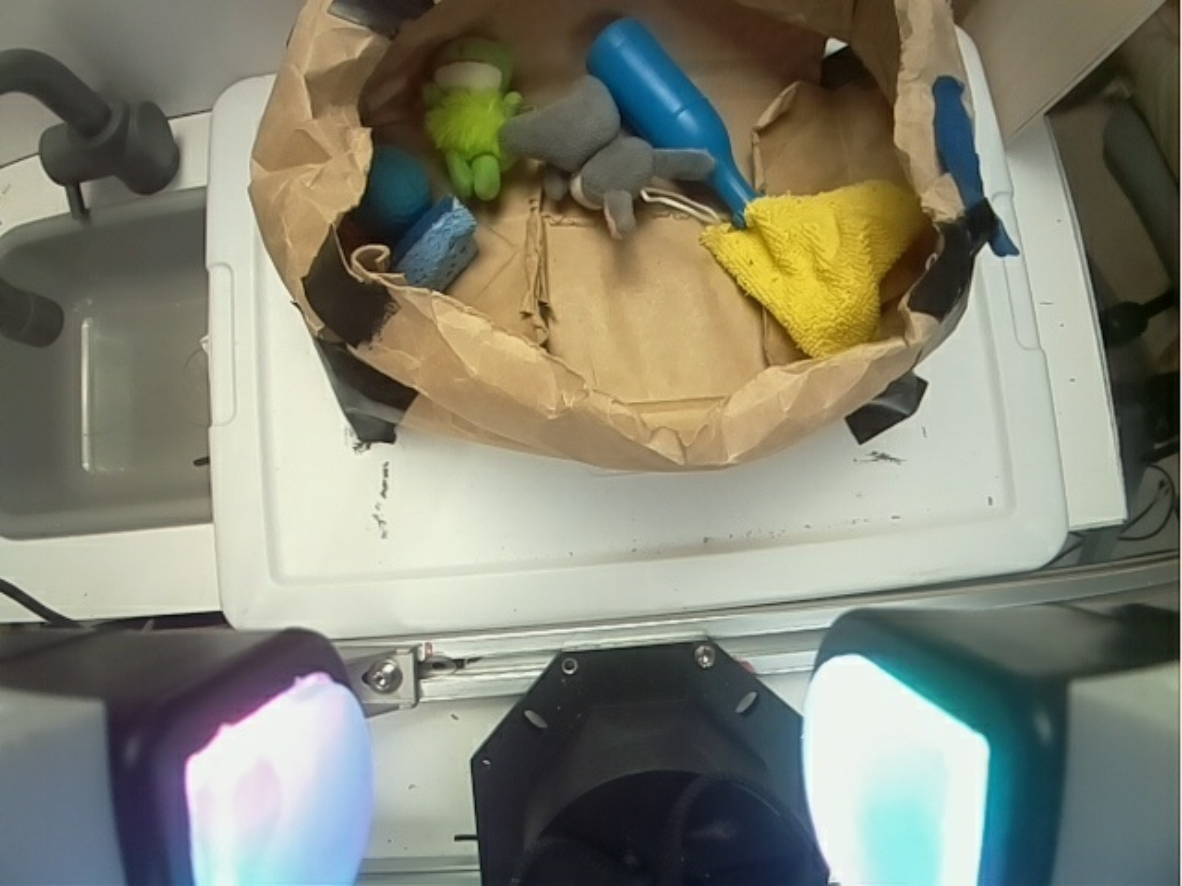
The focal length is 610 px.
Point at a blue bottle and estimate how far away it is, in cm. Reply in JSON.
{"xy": [663, 104], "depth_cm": 26.7}
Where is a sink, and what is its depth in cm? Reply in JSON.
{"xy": [93, 368], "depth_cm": 36.6}
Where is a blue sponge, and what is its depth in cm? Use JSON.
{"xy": [434, 239], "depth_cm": 26.5}
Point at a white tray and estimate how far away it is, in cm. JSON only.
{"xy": [647, 538], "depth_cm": 27.9}
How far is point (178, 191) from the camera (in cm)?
31.8
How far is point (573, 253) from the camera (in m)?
0.288
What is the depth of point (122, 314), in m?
0.368
